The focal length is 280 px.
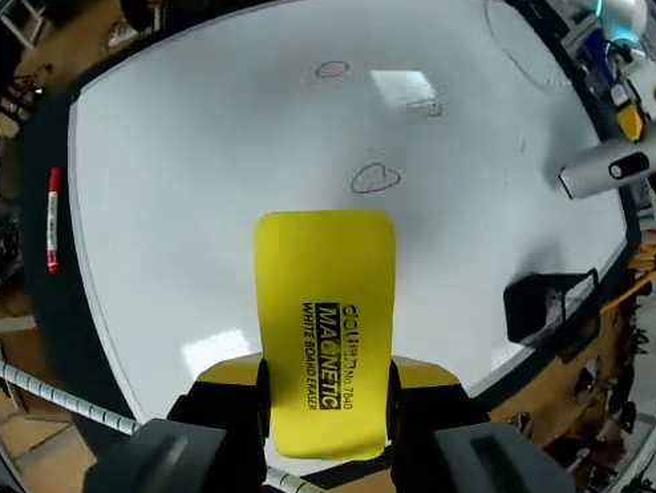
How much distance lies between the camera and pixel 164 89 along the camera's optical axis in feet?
0.865

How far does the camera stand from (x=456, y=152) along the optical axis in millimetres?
290

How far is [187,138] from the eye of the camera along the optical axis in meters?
0.263

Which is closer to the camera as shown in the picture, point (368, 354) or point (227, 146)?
point (368, 354)

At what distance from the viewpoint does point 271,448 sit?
24.2cm

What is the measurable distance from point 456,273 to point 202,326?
267 millimetres

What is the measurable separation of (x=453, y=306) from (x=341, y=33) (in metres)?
0.363

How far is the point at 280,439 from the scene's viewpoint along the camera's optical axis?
9.1 cm

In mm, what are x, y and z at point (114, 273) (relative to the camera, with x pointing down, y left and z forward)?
(31, 234, 242)

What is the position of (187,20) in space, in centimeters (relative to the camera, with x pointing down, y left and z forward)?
(-33.2, 20.9, 27.3)

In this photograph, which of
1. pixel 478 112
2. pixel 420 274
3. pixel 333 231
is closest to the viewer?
pixel 333 231

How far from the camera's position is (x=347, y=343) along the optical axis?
0.289ft

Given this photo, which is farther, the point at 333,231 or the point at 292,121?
the point at 292,121

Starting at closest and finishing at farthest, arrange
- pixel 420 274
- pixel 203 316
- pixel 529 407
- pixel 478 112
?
pixel 203 316 → pixel 420 274 → pixel 478 112 → pixel 529 407

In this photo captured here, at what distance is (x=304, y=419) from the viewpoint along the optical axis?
0.291 feet

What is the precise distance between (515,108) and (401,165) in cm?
23.6

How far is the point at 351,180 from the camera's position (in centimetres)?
27.5

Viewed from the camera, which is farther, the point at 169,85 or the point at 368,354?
the point at 169,85

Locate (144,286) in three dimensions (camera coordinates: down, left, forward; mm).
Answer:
(43, 192, 245)

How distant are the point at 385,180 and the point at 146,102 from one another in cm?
30.5

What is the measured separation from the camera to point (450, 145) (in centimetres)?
29.1

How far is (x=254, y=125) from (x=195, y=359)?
250 millimetres

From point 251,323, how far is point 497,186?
318 mm
